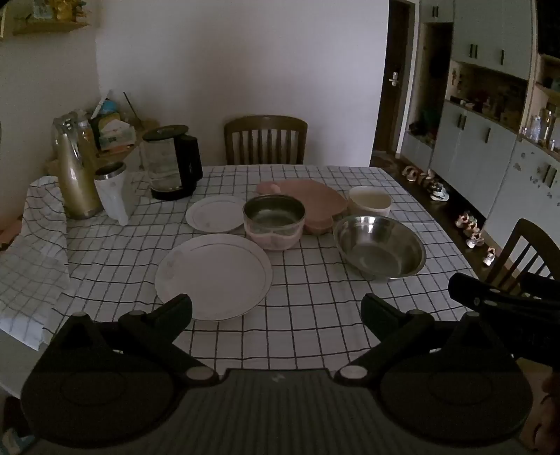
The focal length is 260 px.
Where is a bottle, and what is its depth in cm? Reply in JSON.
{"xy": [75, 174], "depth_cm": 52.1}
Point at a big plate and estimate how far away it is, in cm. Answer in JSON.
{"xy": [213, 276], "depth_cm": 45.3}
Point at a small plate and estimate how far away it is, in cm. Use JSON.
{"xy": [215, 213], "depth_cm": 62.3}
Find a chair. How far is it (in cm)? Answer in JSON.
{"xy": [265, 139], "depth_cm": 142.3}
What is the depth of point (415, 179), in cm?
260.7
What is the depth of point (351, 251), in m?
0.524
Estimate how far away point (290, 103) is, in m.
1.317
